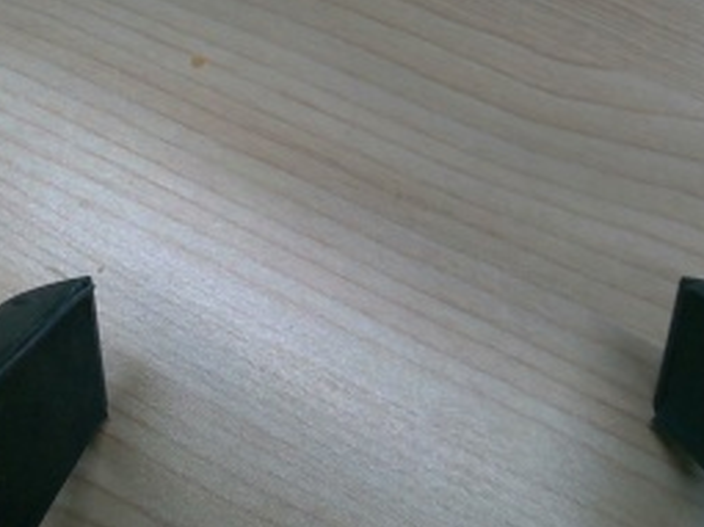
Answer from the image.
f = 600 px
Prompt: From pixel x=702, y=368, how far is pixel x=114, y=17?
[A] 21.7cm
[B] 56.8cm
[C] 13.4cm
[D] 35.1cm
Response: C

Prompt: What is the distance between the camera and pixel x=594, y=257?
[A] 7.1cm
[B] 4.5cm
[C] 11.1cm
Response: C

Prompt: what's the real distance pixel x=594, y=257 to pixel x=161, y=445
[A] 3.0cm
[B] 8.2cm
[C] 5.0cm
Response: B

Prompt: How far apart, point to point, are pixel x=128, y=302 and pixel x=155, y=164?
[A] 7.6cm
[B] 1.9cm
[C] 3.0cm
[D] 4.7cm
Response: C

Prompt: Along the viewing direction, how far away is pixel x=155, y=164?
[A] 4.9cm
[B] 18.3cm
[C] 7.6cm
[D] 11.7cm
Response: D

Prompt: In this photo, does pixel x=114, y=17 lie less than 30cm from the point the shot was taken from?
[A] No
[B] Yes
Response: B

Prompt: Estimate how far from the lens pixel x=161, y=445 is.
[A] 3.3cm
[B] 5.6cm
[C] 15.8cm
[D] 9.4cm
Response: D

